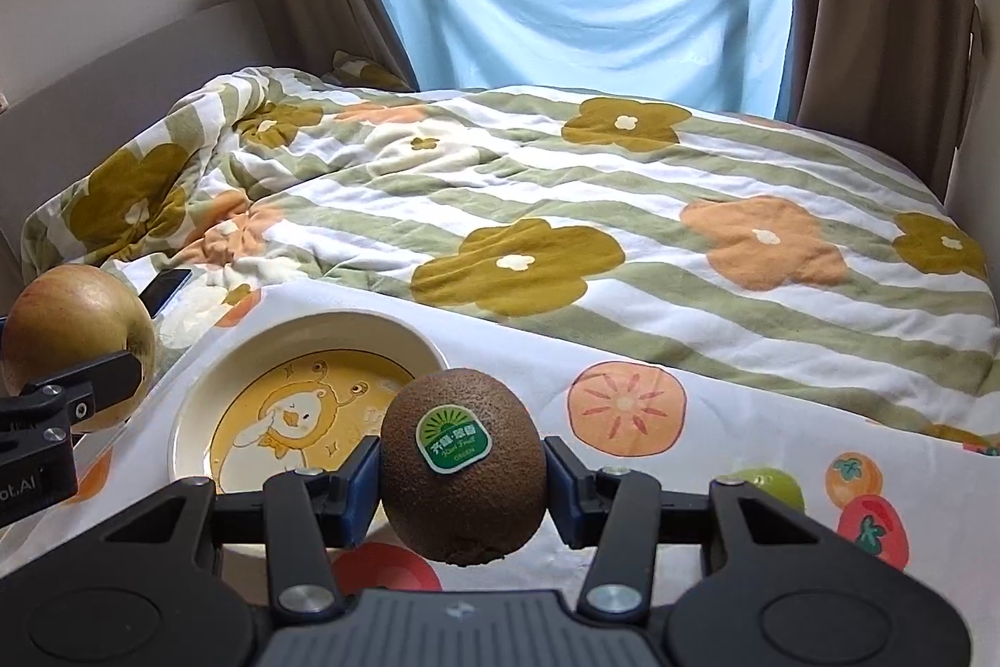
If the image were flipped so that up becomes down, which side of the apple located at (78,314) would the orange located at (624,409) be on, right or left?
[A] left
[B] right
B
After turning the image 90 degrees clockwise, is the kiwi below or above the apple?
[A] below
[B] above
A
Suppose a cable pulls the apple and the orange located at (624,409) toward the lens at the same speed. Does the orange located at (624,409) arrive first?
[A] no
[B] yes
A
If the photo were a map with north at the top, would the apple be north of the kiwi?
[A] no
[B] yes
B
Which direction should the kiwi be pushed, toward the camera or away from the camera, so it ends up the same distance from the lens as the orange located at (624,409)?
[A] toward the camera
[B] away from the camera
B
